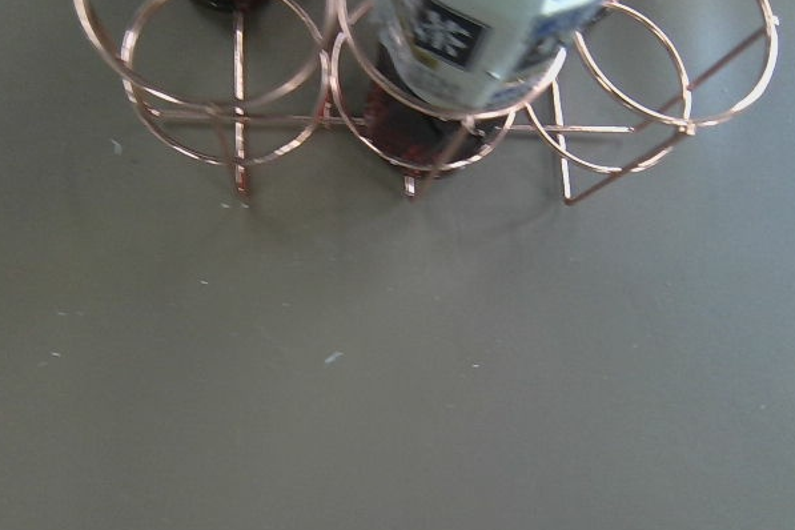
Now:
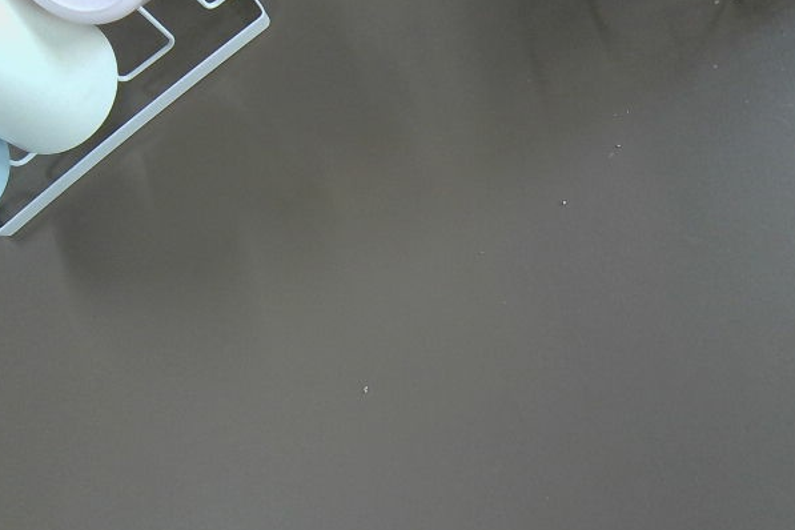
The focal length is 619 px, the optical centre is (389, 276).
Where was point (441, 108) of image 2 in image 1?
out of view
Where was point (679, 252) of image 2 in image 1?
[95, 513]
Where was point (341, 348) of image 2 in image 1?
out of view
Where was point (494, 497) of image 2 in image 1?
out of view
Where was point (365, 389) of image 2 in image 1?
out of view
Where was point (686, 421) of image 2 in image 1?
out of view
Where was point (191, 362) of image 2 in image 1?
out of view
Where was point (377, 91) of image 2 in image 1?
out of view
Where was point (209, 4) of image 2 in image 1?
out of view
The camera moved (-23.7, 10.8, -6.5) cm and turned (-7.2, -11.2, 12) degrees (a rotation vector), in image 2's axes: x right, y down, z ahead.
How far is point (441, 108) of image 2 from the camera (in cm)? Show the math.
Match in image 1: out of view, so can't triangulate
Depth by eye: about 39.8 cm
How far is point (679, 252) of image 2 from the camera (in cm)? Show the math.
Match in image 1: (95, 513)
Lens distortion: small
Without the rotation = (95, 513) rotated by (7.2, 11.2, -12) degrees = (282, 454)
Shift in x = 282 - 679 = -397 px
Pixels from centre = 282 - 389 = -107 px
Depth = (focal length * move right - pixels from centre * move ahead) / shift = (619 * (-23.7) - (-107) * (-6.5)) / (-397) = (-14670.3 - 695.5) / (-397) = -15365.8 / (-397) = 38.7 cm
